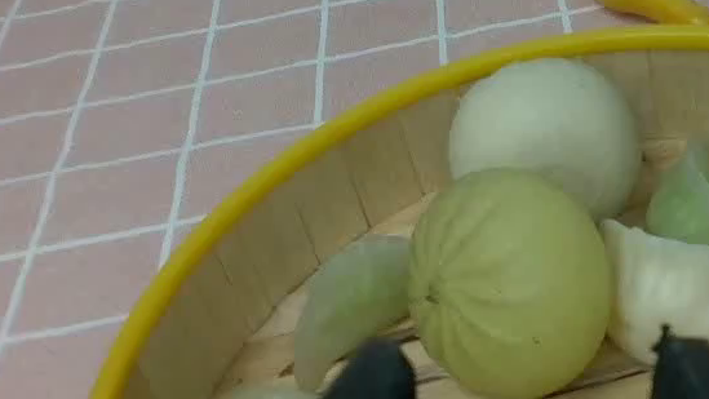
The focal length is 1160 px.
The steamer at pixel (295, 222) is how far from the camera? 29 cm
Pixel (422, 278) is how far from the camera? 24 cm
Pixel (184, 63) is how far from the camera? 40 cm
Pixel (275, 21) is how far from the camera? 41 cm
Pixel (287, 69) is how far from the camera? 39 cm
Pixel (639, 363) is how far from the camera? 26 cm
